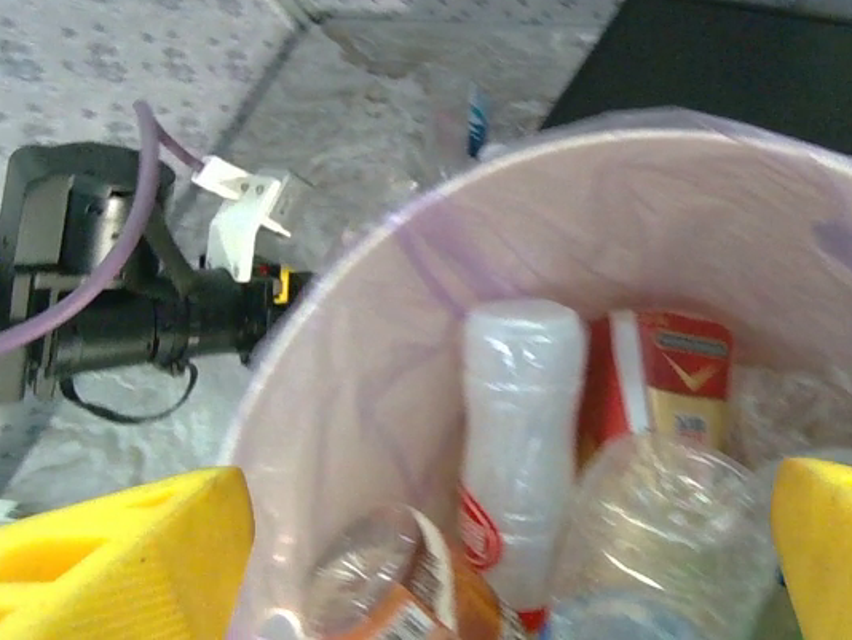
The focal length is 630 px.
I want to know how far the bin at pixel (838, 260) is from the red printed label at pixel (482, 543). A rough figure will do.
18 cm.
The white bottle at pixel (525, 345): how long? A rough figure will do.
13 cm.
Which sits in front relative to the camera, the bin at pixel (838, 260) or the red printed label at pixel (482, 543)?
The bin.
The white bottle at pixel (525, 345) is how far from the camera? A rough figure will do.
26 cm.
